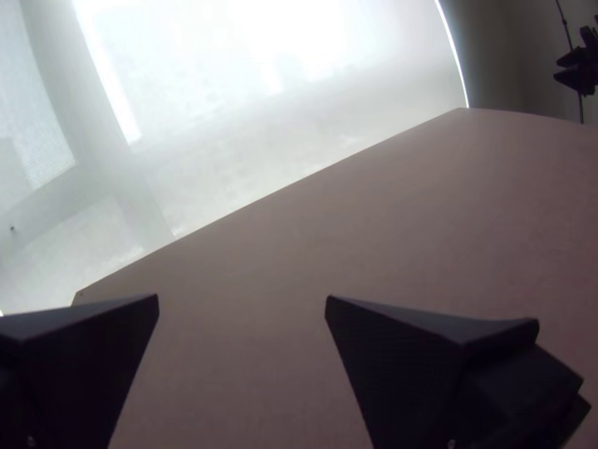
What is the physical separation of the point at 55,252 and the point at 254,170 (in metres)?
0.537

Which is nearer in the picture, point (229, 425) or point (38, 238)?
point (229, 425)

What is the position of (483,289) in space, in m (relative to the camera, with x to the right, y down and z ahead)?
(0.158, 0.051, 0.200)

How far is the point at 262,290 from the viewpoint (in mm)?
280

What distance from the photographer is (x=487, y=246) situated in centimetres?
24.0

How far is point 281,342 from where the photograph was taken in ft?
0.710

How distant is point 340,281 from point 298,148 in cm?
52.0

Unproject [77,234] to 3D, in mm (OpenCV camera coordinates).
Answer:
(-504, 22, 516)

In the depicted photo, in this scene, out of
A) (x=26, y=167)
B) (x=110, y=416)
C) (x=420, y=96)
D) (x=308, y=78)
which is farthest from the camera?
(x=420, y=96)

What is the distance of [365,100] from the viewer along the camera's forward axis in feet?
2.552

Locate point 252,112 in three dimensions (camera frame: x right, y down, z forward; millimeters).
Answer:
(-103, -264, 635)

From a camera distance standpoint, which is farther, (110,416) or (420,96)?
(420,96)

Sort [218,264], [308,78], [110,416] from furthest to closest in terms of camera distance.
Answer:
[308,78] → [218,264] → [110,416]

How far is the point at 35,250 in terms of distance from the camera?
46.5 cm

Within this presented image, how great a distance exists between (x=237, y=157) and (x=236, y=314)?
0.471 meters

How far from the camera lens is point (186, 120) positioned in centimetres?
56.9

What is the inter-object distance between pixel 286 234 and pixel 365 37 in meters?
0.710

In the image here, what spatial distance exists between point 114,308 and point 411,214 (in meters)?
0.322

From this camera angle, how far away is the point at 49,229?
476 mm

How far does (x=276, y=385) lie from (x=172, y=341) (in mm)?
121

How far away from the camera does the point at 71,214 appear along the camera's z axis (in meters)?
0.498

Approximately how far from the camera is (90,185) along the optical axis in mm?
503

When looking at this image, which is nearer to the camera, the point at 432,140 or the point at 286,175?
the point at 432,140
